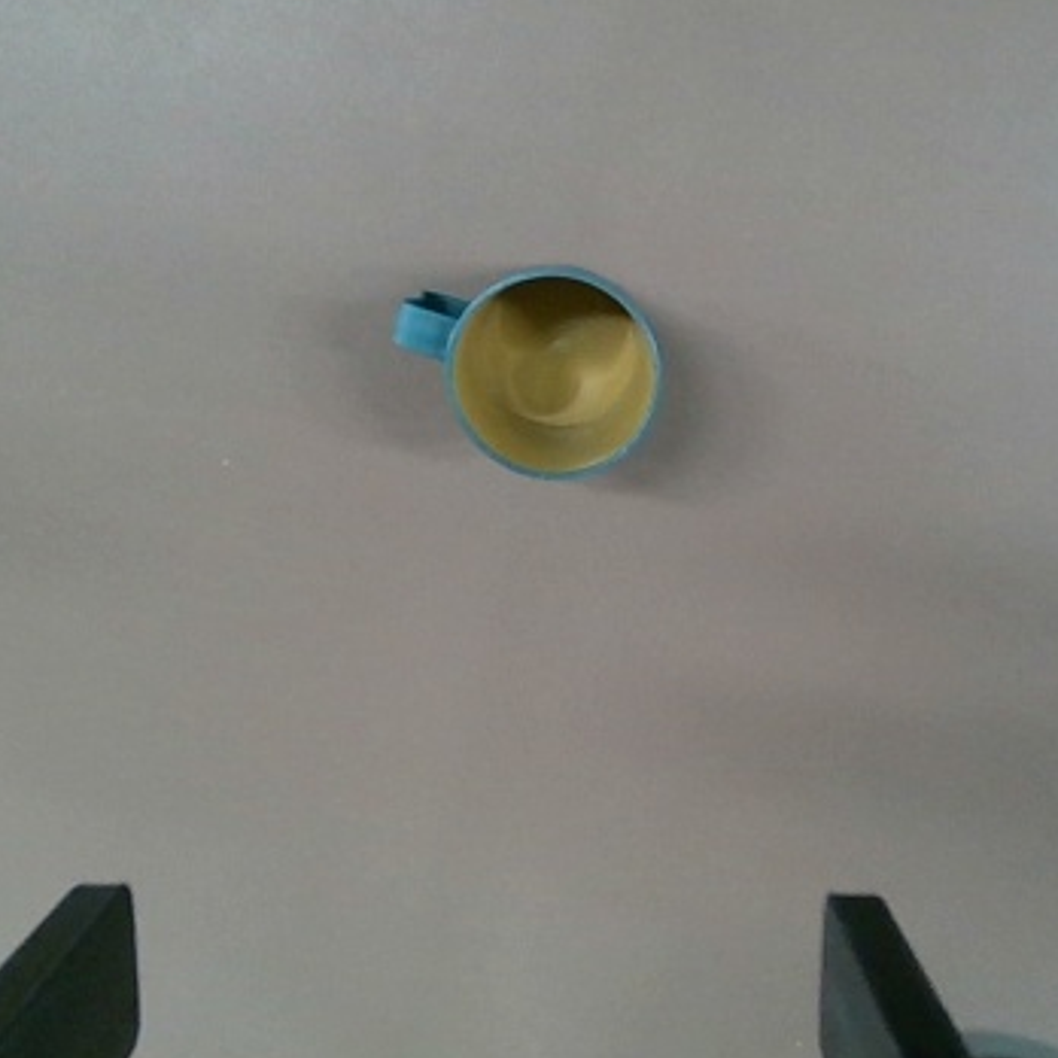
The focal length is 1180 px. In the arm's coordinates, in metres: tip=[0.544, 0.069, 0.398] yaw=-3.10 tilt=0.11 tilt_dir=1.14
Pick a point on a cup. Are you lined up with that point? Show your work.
Cup: pixel (548, 357)
Spot straight below the gripper: (572, 462)
Offset right in the picture ≈ -0.012 m
Offset up in the picture ≈ 0.040 m
Picture right, in the arm's axes = (cos(yaw), sin(yaw)) = (cos(-3.10), sin(-3.10)) = (-0.999, -0.042)
Picture up, in the arm's axes = (-sin(yaw), cos(yaw)) = (0.042, -0.999)
Move = offset right × picture right + offset up × picture up = -0.012 × (-0.999, -0.042) + 0.040 × (0.042, -0.999) = (0.014, -0.039) m
Goal = tip + move = (0.544, 0.069) + (0.014, -0.039) = (0.558, 0.030) m
Length of the move = √(0.014² + (-0.039)²) = 0.041 m
Lined up (within 0.02 m)? 0.041 ≥ 0.02, so no
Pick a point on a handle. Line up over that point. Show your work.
Handle: pixel (427, 317)
Spot straight below the gripper: (572, 462)
Offset right in the picture ≈ -0.055 m
Offset up in the picture ≈ 0.063 m
Picture right, in the arm's axes = (cos(yaw), sin(yaw)) = (cos(-3.10), sin(-3.10)) = (-0.999, -0.042)
Picture up, in the arm's axes = (-sin(yaw), cos(yaw)) = (0.042, -0.999)
Move = offset right × picture right + offset up × picture up = -0.055 × (-0.999, -0.042) + 0.063 × (0.042, -0.999) = (0.058, -0.061) m
Goal = tip + move = (0.544, 0.069) + (0.058, -0.061) = (0.602, 0.008) m
Length of the move = √(0.058² + (-0.061)²) = 0.084 m
Lined up already (within 0.02 m)? 0.084 ≥ 0.02, so no
